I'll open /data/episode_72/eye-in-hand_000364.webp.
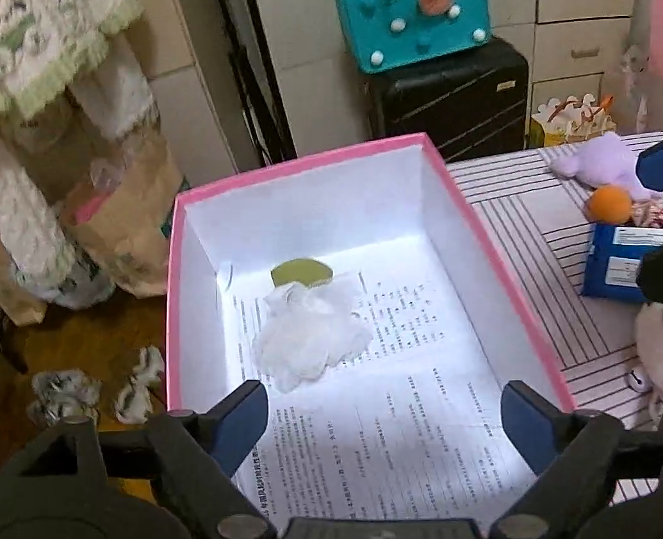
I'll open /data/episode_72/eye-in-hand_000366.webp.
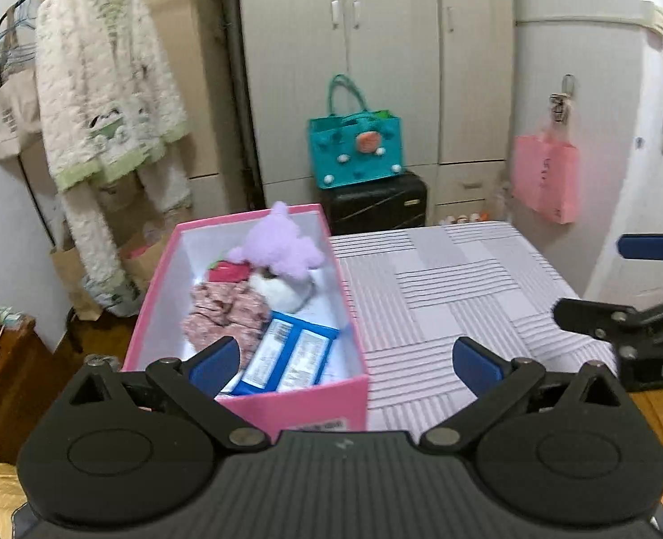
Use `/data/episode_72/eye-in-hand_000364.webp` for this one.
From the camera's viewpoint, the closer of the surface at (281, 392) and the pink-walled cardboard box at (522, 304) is the pink-walled cardboard box at (522, 304).
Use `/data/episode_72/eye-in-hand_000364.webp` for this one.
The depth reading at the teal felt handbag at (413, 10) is 817 millimeters.
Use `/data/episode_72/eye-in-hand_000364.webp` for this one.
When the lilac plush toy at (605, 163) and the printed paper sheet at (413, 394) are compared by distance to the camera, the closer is the printed paper sheet.
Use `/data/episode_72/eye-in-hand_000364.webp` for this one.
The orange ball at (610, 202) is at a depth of 382 millimeters.
